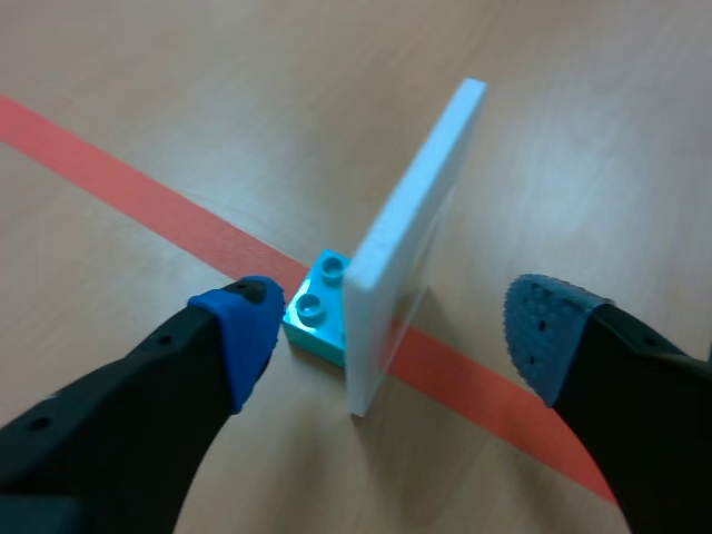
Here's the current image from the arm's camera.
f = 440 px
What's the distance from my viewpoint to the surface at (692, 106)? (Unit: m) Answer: roughly 0.225 m
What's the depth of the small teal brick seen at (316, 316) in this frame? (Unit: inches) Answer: roughly 5.6 in
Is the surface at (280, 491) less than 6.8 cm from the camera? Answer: nope
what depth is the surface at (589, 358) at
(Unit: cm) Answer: roughly 9.6 cm
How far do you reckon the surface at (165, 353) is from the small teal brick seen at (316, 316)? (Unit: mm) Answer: roughly 63 mm
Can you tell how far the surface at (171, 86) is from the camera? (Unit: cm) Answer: roughly 20.3 cm
